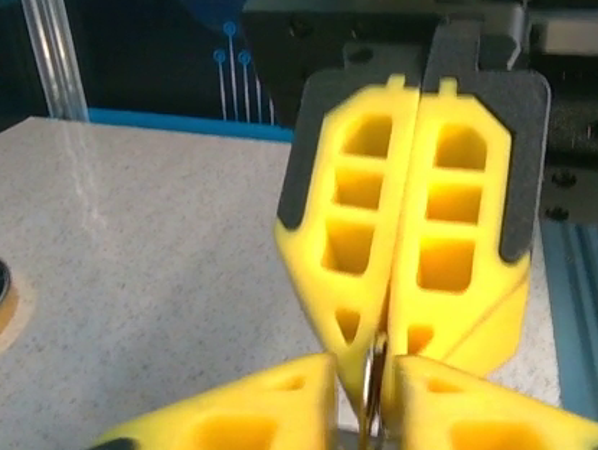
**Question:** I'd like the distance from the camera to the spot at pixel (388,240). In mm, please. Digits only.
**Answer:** 106

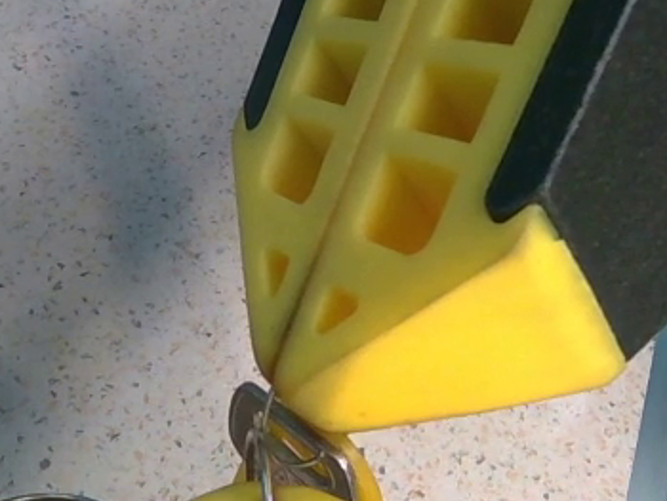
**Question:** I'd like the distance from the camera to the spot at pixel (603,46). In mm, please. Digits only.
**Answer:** 70

